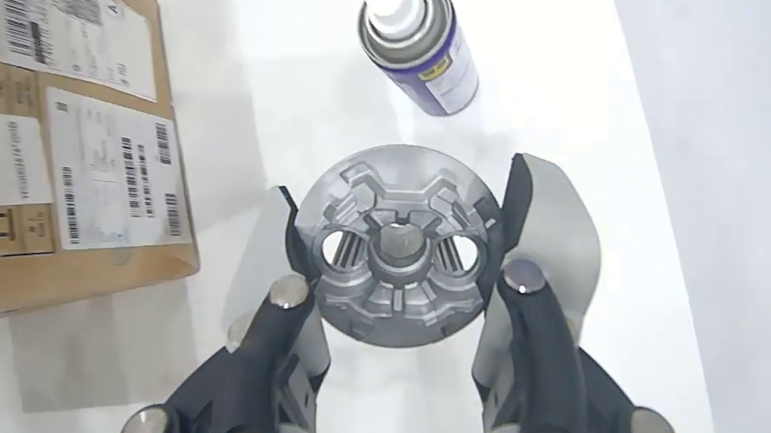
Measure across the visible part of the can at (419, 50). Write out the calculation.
Physical span ~ 4.0 cm
Endpoints: (384, 74), (458, 24)
Span in pixels = sqrt((458 - 384)**2 + (74 - 24)**2) = 89 px
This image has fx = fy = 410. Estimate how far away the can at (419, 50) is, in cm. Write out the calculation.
Depth = focal length * physical span / span in pixels = 410 * 4.0 / 89 = 18.4 cm
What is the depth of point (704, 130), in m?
0.76
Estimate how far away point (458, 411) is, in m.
0.26
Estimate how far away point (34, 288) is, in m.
0.21
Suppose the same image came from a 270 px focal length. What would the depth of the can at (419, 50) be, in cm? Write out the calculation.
Depth = focal length * physical span / span in pixels = 270 * 4.0 / 89 = 12.1 cm
